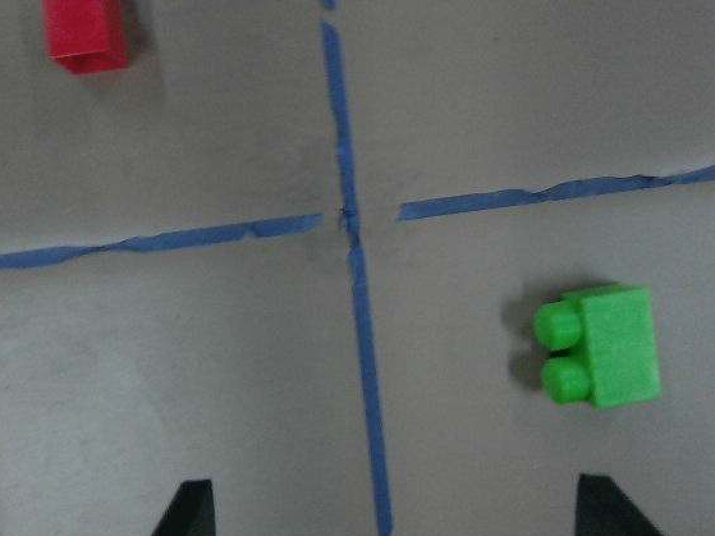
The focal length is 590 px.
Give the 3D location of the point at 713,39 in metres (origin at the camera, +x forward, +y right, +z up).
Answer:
(0.353, 0.209, 0.135)

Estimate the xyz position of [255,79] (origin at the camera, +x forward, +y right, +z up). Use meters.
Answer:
(0.344, -0.059, 0.108)

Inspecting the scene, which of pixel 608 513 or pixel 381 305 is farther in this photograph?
pixel 381 305

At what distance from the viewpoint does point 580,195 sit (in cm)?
35.6

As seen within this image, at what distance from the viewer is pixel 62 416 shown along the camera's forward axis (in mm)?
352

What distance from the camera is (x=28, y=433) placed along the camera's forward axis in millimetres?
352

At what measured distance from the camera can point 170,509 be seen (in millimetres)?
128

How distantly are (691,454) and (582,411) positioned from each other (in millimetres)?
75

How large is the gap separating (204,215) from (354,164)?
0.09m

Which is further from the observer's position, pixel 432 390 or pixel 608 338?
pixel 432 390

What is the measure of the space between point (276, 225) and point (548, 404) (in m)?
0.20

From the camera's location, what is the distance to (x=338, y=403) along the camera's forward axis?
14.11 inches

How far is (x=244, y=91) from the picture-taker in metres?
0.34

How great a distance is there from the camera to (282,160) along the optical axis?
0.35 meters

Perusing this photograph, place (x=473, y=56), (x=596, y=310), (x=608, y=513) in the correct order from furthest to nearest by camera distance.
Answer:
1. (x=473, y=56)
2. (x=596, y=310)
3. (x=608, y=513)

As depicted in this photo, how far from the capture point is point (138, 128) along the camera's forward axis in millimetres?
343

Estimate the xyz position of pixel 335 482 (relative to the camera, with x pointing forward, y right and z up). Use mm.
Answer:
(361, -13, -131)

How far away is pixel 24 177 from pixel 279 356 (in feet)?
0.59

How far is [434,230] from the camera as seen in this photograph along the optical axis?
35.4 cm

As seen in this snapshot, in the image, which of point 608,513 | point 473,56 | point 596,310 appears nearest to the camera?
point 608,513

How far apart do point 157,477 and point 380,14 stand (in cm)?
30.4

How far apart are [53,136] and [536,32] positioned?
0.29 m

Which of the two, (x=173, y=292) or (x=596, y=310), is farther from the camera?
(x=173, y=292)
